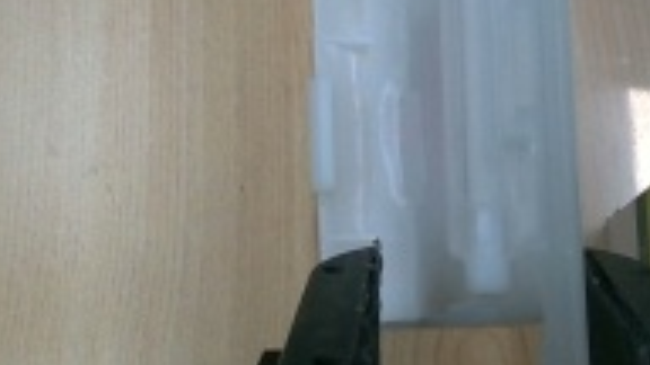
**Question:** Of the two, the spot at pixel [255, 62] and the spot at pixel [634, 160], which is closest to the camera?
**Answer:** The spot at pixel [634, 160], it seems.

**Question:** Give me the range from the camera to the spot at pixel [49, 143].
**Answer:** 199 mm or so.

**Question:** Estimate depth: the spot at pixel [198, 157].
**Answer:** 190 mm from the camera.

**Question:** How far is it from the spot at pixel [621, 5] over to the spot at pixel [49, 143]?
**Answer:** I get 146 mm.

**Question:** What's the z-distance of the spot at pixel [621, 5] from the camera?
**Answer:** Depth: 174 mm.

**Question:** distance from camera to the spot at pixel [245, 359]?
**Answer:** It's about 178 mm away.

